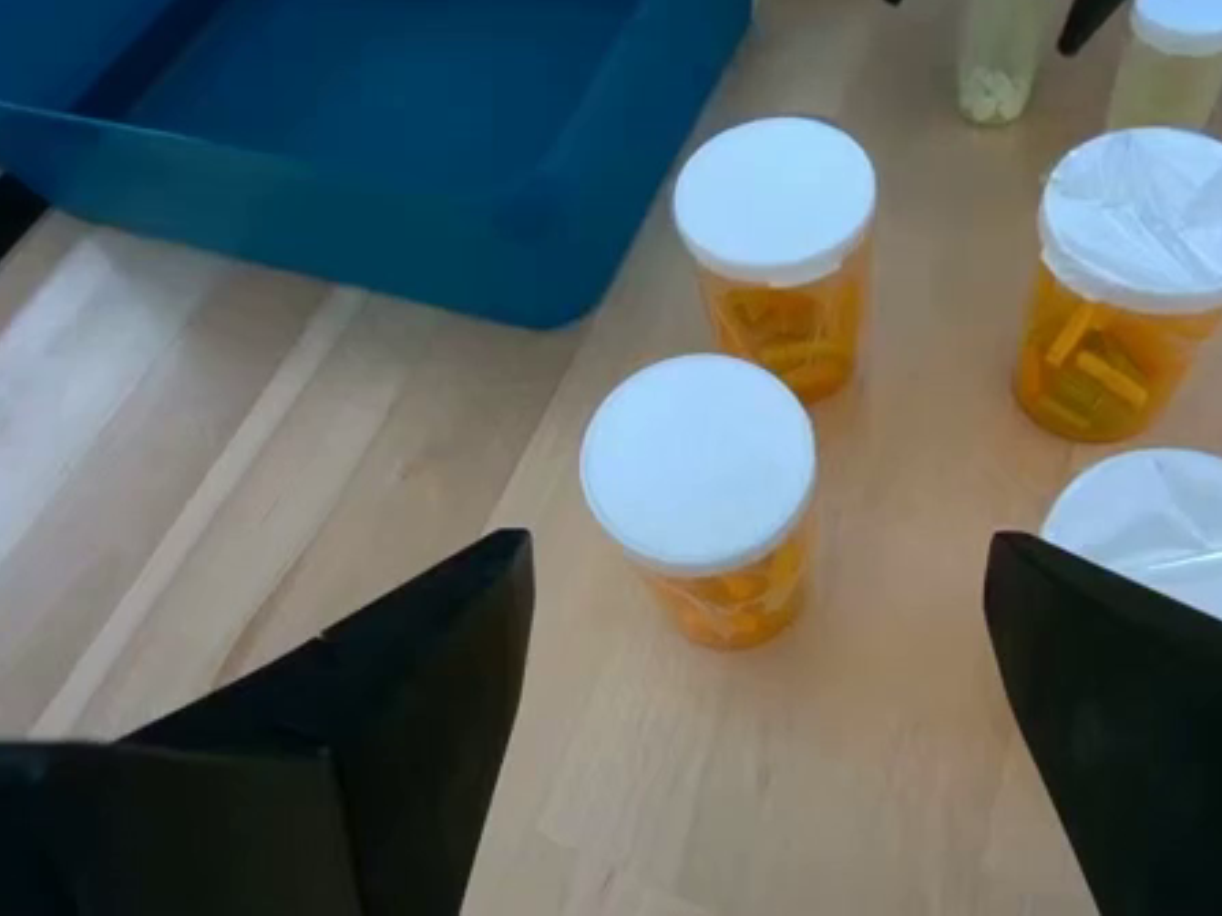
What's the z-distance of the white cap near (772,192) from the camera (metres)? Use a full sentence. The z-distance from the camera to the white cap near (772,192) is 0.199 meters.
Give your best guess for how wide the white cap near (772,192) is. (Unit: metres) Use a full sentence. From the image, the width of the white cap near (772,192) is estimated at 0.044 meters.
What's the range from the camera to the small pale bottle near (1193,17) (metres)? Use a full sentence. The estimated depth of the small pale bottle near (1193,17) from the camera is 0.214 meters.
